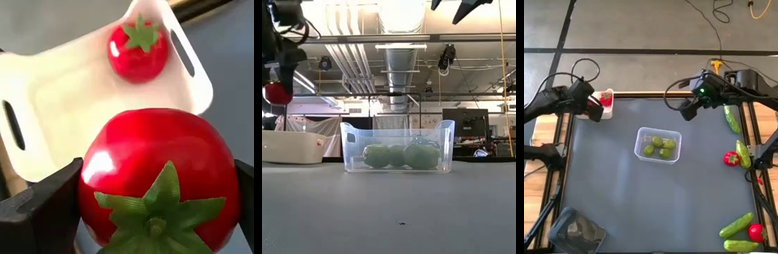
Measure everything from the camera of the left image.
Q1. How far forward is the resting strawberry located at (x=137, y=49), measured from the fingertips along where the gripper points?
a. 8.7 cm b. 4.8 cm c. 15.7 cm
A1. c

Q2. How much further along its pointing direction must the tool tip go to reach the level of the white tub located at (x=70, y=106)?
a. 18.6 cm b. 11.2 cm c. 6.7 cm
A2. a

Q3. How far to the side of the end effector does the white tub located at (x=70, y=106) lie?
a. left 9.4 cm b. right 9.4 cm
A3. a

